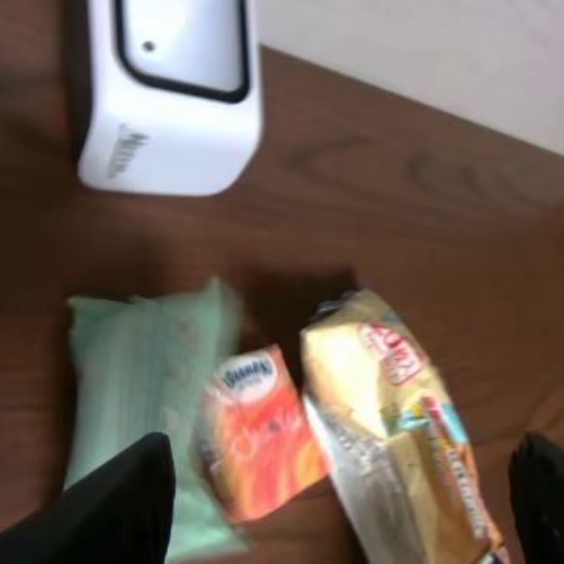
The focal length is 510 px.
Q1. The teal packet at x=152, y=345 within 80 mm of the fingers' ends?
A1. no

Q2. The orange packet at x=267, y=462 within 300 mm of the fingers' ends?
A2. yes

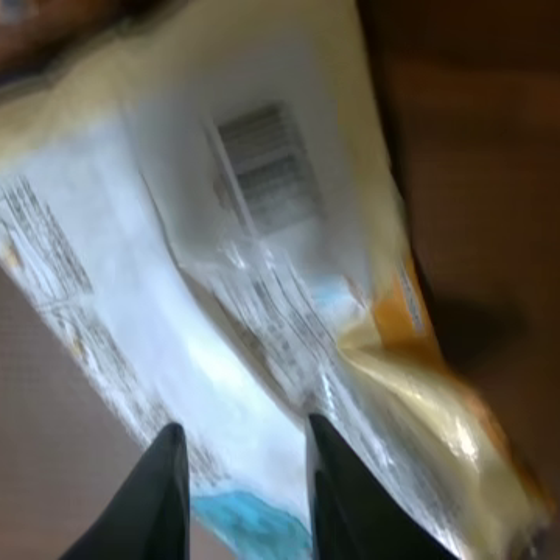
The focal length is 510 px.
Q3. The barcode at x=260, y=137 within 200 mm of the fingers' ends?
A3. yes

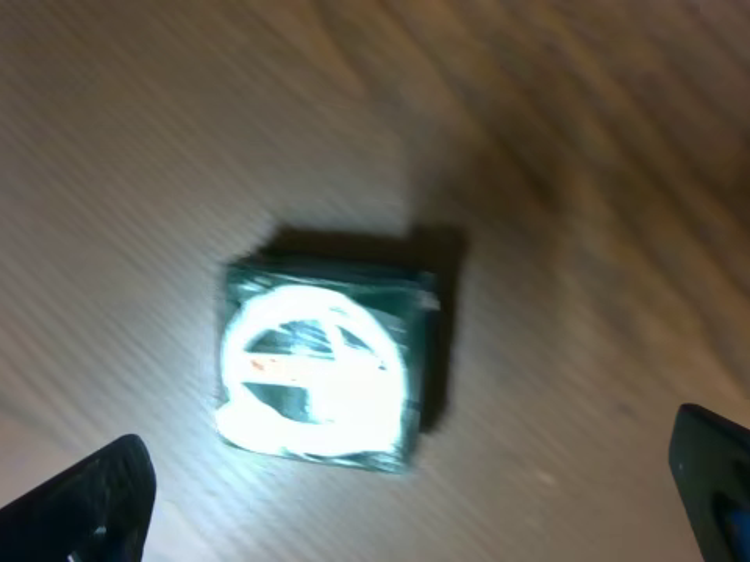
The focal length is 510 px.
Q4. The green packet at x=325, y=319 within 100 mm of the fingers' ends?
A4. yes

